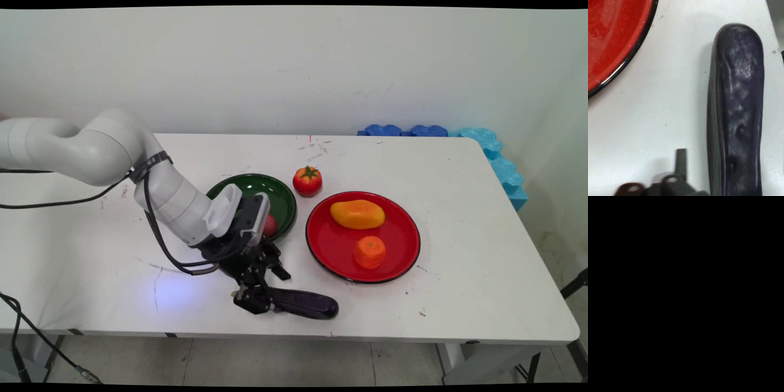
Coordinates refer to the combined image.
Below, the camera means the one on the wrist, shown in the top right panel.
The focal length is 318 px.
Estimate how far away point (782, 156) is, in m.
0.239
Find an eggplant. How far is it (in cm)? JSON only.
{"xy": [737, 131], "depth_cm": 21.0}
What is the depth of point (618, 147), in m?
0.238
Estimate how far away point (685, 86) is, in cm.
25.6
